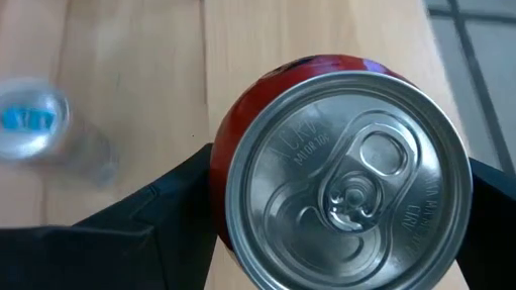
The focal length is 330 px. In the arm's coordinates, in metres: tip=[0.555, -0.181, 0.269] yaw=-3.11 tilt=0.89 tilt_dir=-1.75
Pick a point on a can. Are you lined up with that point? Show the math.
Can: pixel (40, 137)
Spot straight below the gripper: (337, 160)
Gap right in the image ≈ -0.144 m
Gap up in the image ≈ 0.039 m
Image right, in the arm's axes = (cos(yaw), sin(yaw)) = (cos(-3.11), sin(-3.11)) = (-1.000, -0.032)
Image up, in the arm's axes = (-sin(yaw), cos(yaw)) = (0.032, -1.000)
Move = gap right * image right + gap up * image up = -0.144 * (-1.000, -0.032) + 0.039 * (0.032, -1.000) = (0.145, -0.034) m
New position = tip + move = (0.555, -0.181) + (0.145, -0.034) = (0.700, -0.215) m
Length of the move = sqrt(0.145^2 + (-0.034)^2) = 0.149 m
Lined up (within 0.02 m)? 0.149 >= 0.02, so no
